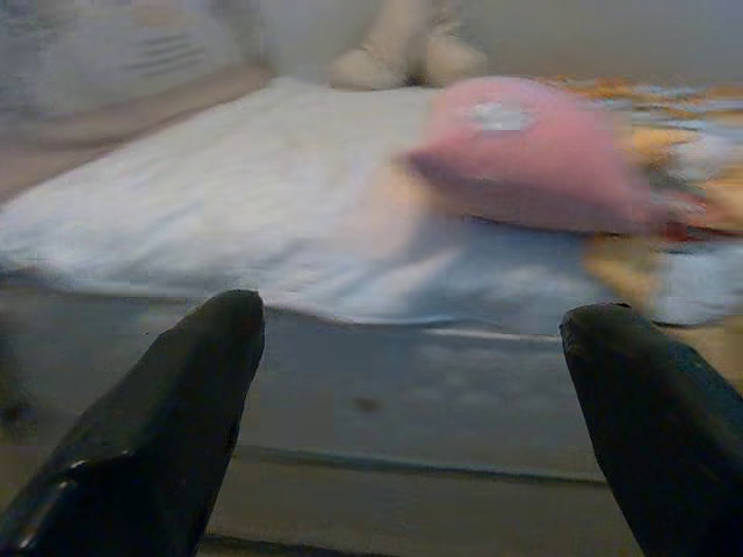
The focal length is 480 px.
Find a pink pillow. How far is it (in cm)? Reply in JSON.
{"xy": [517, 151], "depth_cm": 48.6}
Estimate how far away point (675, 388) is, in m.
0.067
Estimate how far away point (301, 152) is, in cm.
81.4
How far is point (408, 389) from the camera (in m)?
0.584
